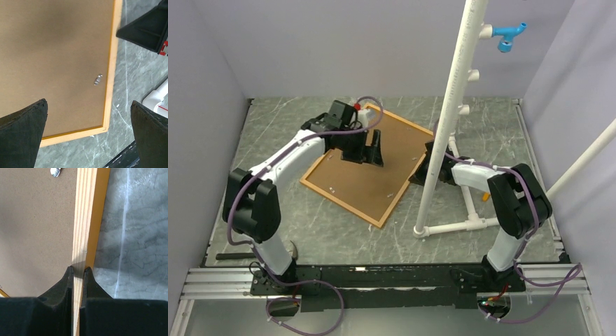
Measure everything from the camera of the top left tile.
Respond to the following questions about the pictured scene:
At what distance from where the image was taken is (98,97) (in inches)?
12.28

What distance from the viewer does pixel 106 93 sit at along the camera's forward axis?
1.029ft

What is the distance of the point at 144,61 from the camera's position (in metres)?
0.333

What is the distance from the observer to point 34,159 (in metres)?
0.120

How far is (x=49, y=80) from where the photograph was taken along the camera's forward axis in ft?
0.867

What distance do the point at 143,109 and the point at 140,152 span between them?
34 millimetres

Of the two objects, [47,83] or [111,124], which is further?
[111,124]

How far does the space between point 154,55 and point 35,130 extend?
317 mm

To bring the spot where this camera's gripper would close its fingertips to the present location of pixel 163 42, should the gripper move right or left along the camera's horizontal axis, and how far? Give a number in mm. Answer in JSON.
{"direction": "right", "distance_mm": 104}

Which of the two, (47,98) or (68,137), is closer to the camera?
(47,98)

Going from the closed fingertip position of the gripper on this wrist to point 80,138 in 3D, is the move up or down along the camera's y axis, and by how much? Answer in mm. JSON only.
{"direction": "down", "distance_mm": 100}

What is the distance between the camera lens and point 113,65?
0.299 m

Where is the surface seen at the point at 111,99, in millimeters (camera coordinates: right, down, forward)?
(61, 33, 327)

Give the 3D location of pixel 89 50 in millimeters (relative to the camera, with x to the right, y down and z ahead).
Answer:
(10, -60, 275)

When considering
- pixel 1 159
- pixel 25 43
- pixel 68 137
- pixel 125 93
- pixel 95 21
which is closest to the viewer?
pixel 1 159

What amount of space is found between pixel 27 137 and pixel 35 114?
2.0 centimetres

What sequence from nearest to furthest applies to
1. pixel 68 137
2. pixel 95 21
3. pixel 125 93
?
pixel 95 21 → pixel 68 137 → pixel 125 93

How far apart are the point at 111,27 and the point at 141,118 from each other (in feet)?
0.701

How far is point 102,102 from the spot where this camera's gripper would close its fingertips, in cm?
17.5

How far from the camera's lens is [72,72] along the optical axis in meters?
0.276

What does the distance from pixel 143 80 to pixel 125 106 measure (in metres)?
0.075

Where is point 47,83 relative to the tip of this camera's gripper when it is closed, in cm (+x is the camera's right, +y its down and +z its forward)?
(-6.8, -1.9, 11.5)

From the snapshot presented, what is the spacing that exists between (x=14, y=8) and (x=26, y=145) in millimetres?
191

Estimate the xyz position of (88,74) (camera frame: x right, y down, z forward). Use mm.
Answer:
(10, -17, 288)

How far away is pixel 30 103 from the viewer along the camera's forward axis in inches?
10.37

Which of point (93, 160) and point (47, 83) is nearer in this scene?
point (47, 83)

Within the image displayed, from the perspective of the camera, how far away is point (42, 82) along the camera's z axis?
26.0cm
